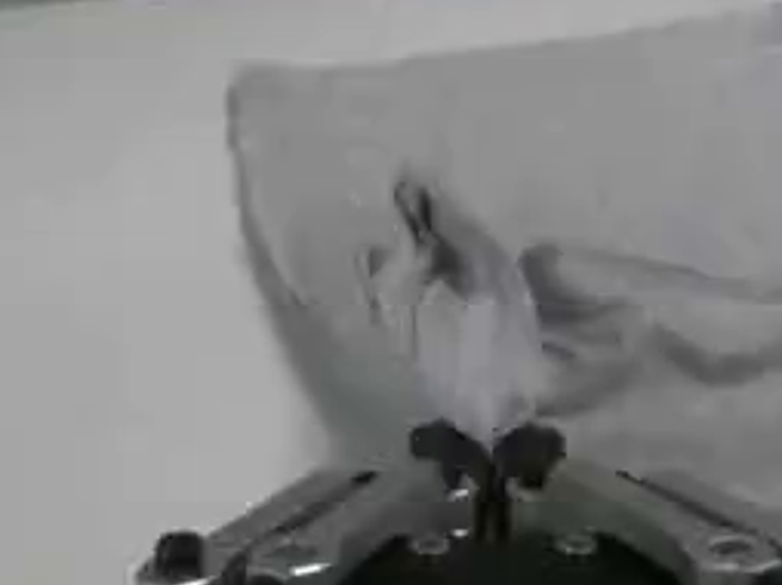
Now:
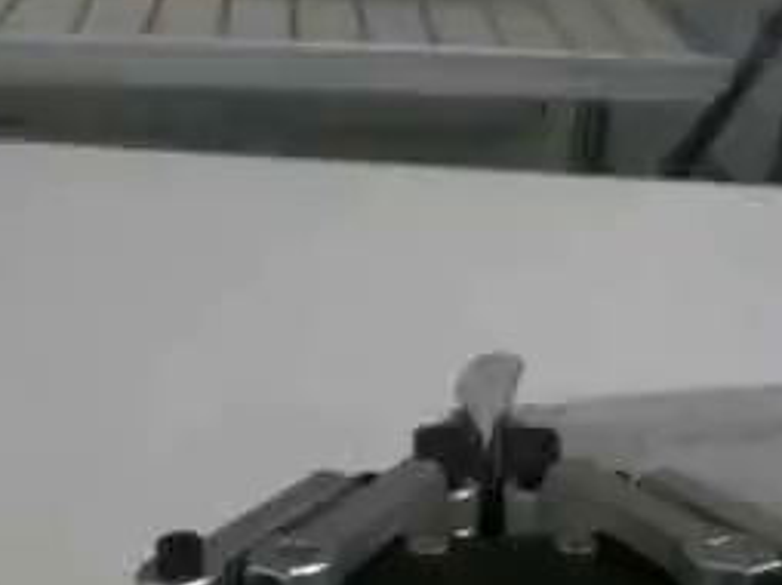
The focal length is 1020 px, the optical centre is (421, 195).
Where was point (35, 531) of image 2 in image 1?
[50, 139]
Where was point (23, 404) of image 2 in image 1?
[36, 101]
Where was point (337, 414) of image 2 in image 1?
[226, 79]
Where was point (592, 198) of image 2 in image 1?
out of view
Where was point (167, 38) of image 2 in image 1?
out of view
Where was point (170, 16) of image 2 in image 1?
out of view
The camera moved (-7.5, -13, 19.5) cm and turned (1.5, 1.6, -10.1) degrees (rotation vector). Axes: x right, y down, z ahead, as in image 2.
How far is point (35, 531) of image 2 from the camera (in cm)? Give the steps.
Same point in image 1: (50, 139)
Lens distortion: small
Without the rotation = (50, 139) rotated by (-1.5, -1.6, 10.1) degrees = (32, 98)
Shift in y = 98 - 531 = -433 px
Pixels from centre = 98 - 195 = -97 px
Depth = (focal length * move down - pixels from centre * move ahead) / shift = (1020 * (-13) - (-97) * 19.5) / (-433) = (-13260 - (-1891.5)) / (-433) = -11368.5 / (-433) = 26.3 cm
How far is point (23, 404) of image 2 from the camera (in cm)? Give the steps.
Same point in image 1: (36, 101)
Lens distortion: small
Without the rotation = (36, 101) rotated by (-1.5, -1.6, 10.1) degrees = (25, 58)
Shift in y = 58 - 404 = -346 px
Pixels from centre = 58 - 195 = -137 px
Depth = (focal length * move down - pixels from centre * move ahead) / shift = (1020 * (-13) - (-137) * 19.5) / (-346) = (-13260 - (-2671.5)) / (-346) = -10588.5 / (-346) = 30.6 cm
